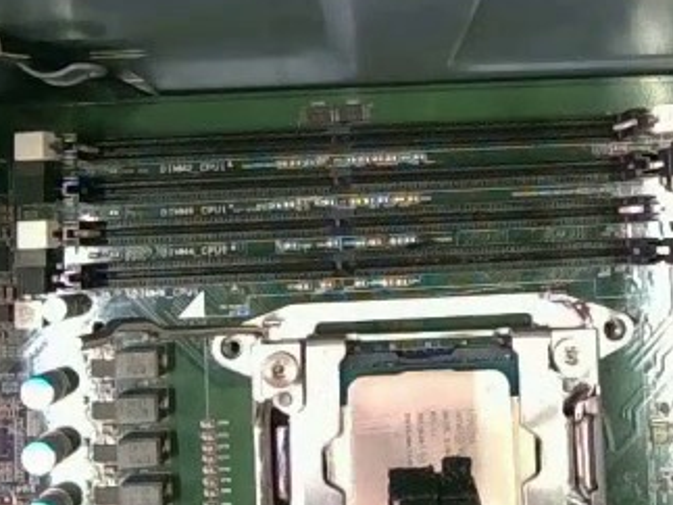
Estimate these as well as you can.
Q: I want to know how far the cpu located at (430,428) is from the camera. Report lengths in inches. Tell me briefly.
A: From where the picture was taken, the cpu located at (430,428) is about 7.8 inches away.
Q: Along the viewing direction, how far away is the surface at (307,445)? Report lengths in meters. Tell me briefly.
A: The camera is separated from the surface at (307,445) by 0.200 meters.
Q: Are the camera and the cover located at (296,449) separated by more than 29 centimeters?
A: no
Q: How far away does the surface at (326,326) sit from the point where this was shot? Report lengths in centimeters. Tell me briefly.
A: The depth of the surface at (326,326) is 20.4 centimeters.
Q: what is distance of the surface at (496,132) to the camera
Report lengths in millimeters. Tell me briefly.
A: Relative to the camera, the surface at (496,132) sits at a depth of 201 millimeters.
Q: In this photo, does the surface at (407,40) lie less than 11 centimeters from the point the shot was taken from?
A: no
